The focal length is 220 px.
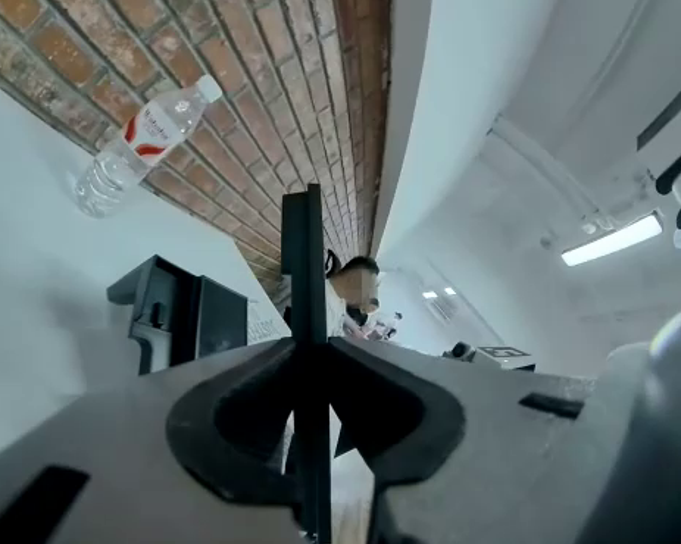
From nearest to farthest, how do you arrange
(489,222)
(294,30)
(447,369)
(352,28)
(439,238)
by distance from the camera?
(447,369) → (294,30) → (352,28) → (489,222) → (439,238)

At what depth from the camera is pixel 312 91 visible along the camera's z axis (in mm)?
421

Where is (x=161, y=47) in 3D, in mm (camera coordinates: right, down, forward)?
(-252, -318, 154)

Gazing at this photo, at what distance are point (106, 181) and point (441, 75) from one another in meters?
0.804

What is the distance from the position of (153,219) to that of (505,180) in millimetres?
2788

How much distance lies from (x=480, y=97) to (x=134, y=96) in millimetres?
1363

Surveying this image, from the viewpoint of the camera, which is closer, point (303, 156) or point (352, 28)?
point (352, 28)

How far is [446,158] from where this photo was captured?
1.245 meters

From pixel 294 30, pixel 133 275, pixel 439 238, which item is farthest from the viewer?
pixel 439 238

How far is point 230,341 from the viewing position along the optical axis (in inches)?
7.77

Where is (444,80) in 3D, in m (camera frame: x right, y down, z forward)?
(0.344, -0.559, 0.503)

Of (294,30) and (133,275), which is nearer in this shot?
(133,275)

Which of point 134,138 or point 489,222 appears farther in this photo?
point 489,222

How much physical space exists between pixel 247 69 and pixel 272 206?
0.451m

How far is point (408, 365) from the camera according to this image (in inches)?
3.40

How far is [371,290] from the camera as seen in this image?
1.225m

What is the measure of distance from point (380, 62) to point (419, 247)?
3.253 metres

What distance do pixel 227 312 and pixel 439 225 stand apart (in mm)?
3353

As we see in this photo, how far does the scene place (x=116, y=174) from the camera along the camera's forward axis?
16.1 cm

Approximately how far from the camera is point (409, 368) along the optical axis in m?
0.084

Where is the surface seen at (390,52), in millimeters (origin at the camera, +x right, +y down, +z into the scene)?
(169, -608, 447)

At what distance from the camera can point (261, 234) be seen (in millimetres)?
795

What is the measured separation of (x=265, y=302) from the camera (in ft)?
1.951
